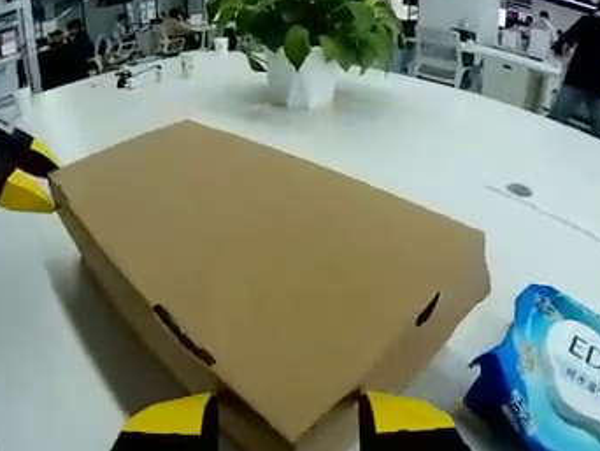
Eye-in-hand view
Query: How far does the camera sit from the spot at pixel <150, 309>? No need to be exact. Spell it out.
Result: one hundred forty-four millimetres
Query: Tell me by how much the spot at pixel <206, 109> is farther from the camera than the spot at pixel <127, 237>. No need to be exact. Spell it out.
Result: five hundred thirty-seven millimetres
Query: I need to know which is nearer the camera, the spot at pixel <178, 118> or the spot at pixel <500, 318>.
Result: the spot at pixel <500, 318>
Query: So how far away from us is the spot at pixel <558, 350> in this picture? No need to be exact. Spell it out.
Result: one hundred seventy-six millimetres
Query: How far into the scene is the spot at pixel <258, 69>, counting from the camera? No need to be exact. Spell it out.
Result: seven hundred ninety millimetres
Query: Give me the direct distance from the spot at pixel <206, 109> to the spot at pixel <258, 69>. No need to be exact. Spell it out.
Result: one hundred seventy millimetres
